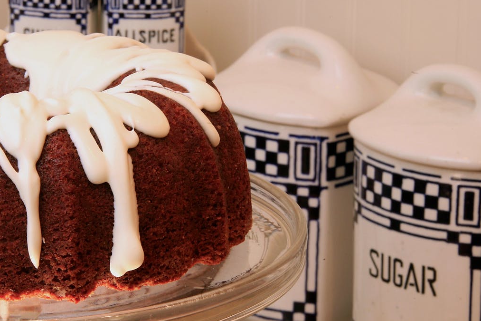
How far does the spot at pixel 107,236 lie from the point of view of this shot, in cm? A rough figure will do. Estimated at 58cm.
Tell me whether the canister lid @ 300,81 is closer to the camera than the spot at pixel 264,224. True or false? false
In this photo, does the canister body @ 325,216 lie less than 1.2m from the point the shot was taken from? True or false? true
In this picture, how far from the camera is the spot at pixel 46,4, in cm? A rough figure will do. The spot at pixel 46,4 sits about 86cm away.
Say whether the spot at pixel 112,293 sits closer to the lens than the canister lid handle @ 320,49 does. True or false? true
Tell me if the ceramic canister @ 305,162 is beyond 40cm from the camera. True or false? true
